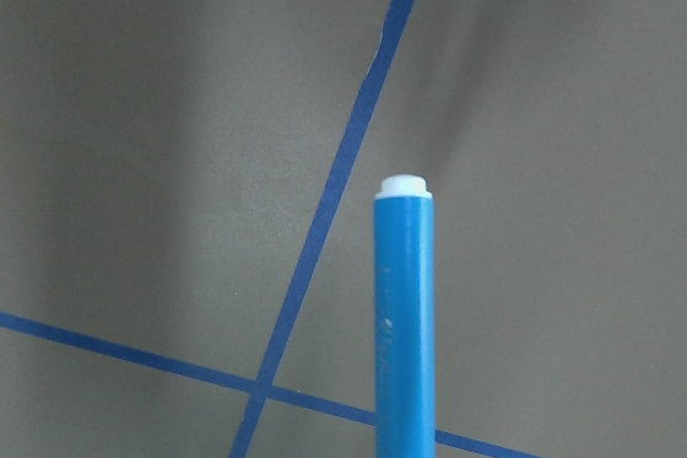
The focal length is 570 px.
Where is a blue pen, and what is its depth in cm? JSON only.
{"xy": [405, 203], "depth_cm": 12.3}
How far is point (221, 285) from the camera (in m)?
0.316
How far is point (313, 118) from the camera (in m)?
0.281
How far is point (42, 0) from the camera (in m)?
0.255
